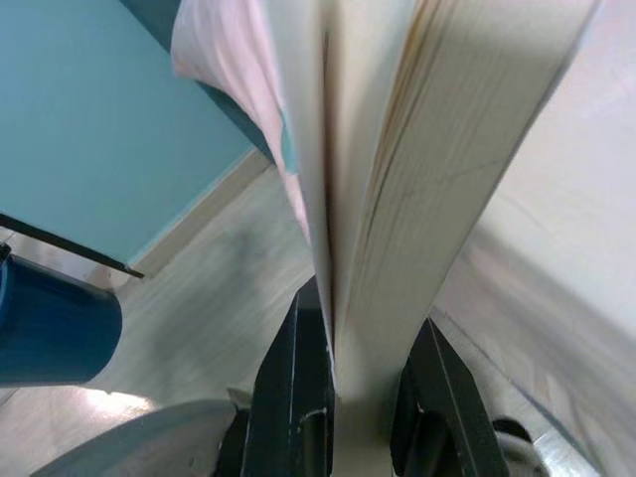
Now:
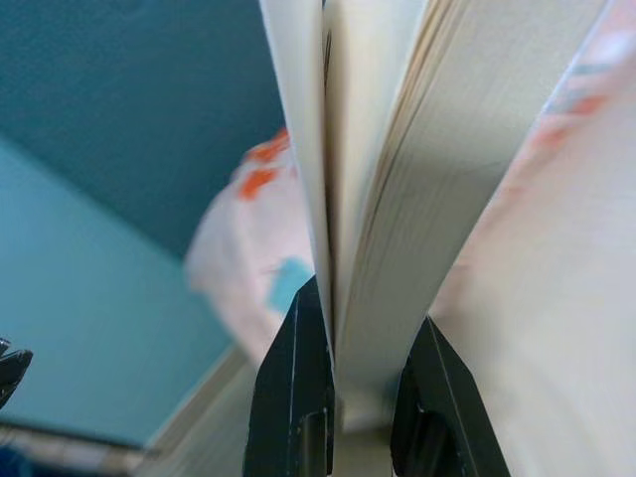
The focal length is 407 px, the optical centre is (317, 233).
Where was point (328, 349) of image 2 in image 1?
on the gripper
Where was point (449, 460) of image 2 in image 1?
on the gripper
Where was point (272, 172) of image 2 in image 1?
out of view
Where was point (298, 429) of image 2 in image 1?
on the gripper
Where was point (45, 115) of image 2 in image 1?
out of view
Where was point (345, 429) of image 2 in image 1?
moved
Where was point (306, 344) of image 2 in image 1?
on the gripper
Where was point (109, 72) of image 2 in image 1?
out of view
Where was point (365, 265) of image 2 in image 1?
moved
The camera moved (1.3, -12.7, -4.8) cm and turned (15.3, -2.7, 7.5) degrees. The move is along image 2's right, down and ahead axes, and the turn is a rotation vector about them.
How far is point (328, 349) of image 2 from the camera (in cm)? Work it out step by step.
In image 1: it moves with the camera, so can't triangulate
Depth by eye ≈ 6.9 cm
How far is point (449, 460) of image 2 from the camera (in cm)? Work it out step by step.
In image 1: it moves with the camera, so can't triangulate
Depth by eye ≈ 6.2 cm
